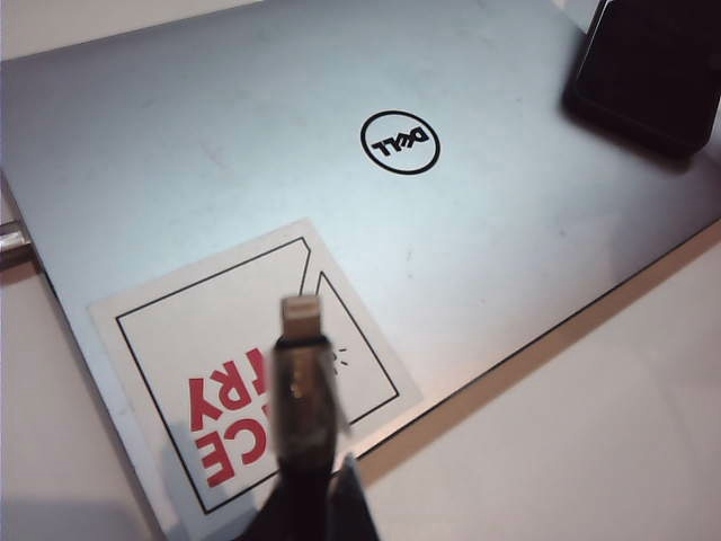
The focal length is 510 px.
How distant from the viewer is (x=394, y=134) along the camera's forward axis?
0.255m

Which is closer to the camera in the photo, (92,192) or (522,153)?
(92,192)

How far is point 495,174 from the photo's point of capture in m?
0.255

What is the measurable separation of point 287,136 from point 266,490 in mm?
154

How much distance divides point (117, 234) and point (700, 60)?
0.340 metres

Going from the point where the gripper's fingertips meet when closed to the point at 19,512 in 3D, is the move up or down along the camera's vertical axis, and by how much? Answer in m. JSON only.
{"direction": "down", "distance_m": 0.042}

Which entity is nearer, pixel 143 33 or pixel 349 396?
pixel 349 396

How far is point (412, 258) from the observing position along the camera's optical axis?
22.3 cm

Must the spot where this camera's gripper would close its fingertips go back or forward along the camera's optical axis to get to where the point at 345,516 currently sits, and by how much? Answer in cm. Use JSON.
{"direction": "back", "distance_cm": 1.7}

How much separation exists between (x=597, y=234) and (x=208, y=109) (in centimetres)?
19.5

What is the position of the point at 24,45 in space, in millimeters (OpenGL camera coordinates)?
(-178, 117, -263)

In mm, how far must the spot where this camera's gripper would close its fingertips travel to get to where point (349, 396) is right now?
95

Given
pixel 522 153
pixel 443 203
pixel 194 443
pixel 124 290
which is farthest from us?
pixel 522 153

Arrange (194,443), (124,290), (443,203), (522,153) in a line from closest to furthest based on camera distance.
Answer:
(194,443), (124,290), (443,203), (522,153)

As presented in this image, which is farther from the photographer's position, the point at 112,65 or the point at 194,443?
the point at 112,65

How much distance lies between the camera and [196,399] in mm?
179

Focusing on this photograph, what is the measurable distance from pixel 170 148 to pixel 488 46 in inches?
7.49

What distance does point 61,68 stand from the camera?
0.772 feet

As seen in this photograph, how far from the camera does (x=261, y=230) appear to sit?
0.215 m

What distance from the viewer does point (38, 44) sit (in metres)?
0.265

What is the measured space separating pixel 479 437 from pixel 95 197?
0.602ft

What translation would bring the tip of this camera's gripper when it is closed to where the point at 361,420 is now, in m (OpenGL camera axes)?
(0.006, -0.016, -0.091)

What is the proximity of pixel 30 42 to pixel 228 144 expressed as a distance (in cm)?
13.1

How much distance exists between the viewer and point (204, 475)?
0.551 ft

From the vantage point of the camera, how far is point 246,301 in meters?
0.199

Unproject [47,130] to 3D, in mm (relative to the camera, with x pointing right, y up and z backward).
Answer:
(-137, 60, -219)

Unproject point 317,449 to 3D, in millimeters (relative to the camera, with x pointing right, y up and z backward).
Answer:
(-8, -28, -81)
